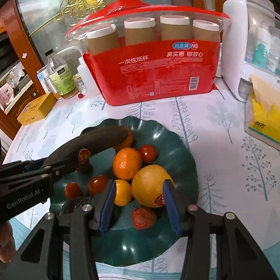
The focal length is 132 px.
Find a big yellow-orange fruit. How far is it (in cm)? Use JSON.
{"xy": [149, 185], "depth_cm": 14.1}
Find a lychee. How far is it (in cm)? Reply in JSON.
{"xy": [143, 218], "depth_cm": 13.7}
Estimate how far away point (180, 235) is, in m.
0.06
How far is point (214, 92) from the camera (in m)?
0.28
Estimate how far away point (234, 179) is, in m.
0.17
